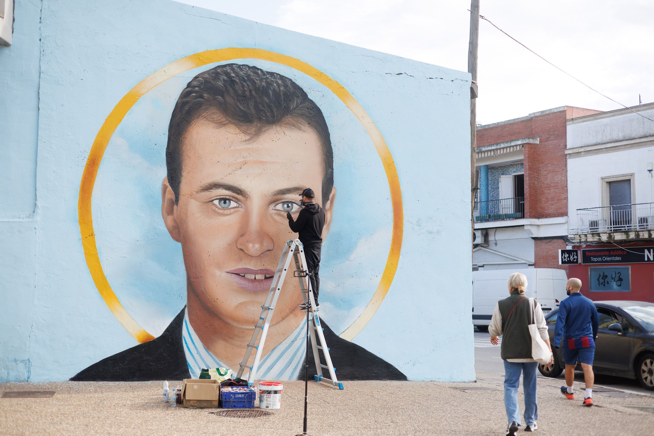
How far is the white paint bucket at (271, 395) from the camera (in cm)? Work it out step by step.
Endpoints: (270, 381), (270, 408)
True size ≈ 31.0 cm
Apparent size = 408 − 381 = 27 px
Focal length ≈ 620 px
Depth = focal length × true size / apparent size = 620 × 31.0 / 27 = 711.9 cm
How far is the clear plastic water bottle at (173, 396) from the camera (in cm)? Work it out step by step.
Endpoints: (173, 387), (173, 407)
True size ≈ 21.6 cm
Apparent size = 407 − 387 = 20 px
Depth = focal length × true size / apparent size = 620 × 21.6 / 20 = 669.6 cm
